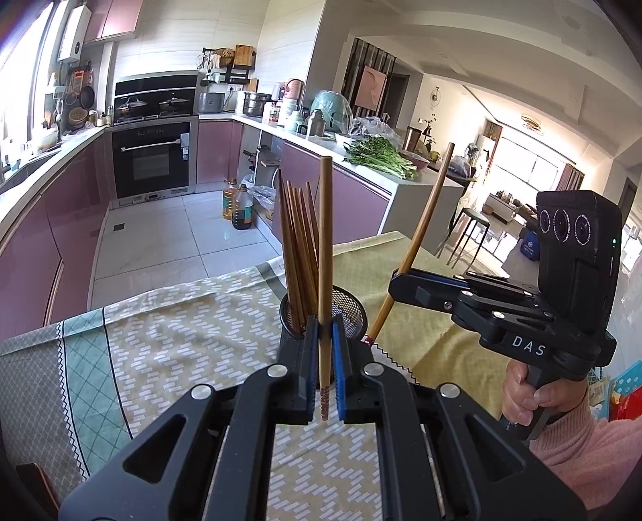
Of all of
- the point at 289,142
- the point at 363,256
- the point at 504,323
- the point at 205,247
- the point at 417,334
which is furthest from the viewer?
the point at 205,247

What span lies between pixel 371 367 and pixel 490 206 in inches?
203.54

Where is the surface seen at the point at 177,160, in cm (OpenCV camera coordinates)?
(-134.2, -90.9, 186.4)

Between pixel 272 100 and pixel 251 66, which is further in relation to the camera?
pixel 251 66

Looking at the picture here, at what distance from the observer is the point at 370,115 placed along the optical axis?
3376mm

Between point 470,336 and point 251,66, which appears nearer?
point 470,336

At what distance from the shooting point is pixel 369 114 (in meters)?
3.37

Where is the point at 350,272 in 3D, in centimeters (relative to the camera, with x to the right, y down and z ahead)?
(5.0, 2.5, 45.7)

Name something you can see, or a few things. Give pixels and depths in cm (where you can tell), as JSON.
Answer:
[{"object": "single wooden chopstick", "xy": [325, 256], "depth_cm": 12.1}, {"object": "black mesh holder", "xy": [349, 308]}, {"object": "patterned tablecloth", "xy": [180, 333], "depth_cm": 27.4}]

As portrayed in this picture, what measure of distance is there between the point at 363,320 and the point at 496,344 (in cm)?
15.6

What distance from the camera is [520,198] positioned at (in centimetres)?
460.9

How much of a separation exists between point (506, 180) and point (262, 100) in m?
6.17

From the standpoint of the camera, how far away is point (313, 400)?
72 millimetres

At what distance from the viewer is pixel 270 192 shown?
170.3 centimetres

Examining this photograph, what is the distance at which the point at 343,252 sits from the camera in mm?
493

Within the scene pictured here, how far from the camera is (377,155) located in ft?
2.93

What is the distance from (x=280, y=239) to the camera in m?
1.61

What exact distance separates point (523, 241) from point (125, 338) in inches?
171.74
